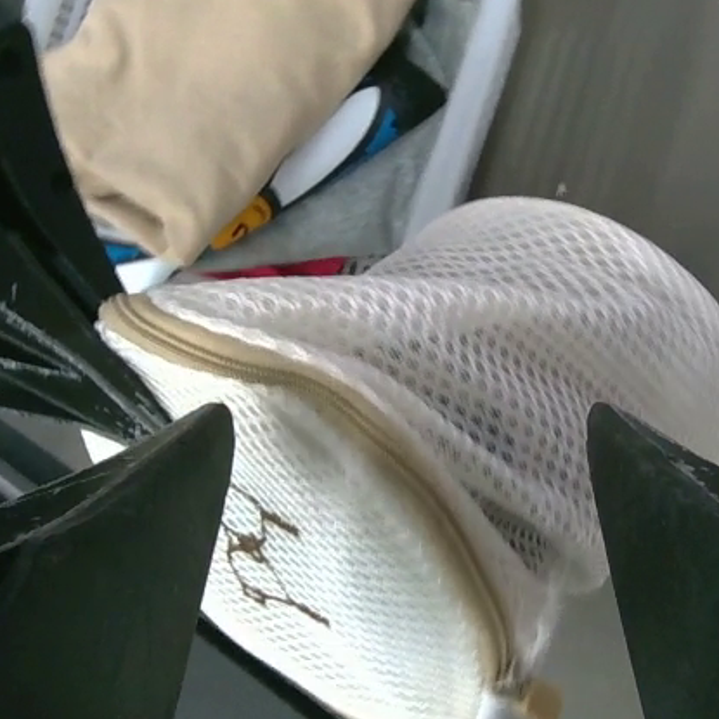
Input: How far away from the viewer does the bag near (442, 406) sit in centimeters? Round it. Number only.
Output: 16
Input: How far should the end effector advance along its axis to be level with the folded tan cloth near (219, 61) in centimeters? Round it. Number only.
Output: 27
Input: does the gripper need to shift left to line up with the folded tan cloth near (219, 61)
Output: yes
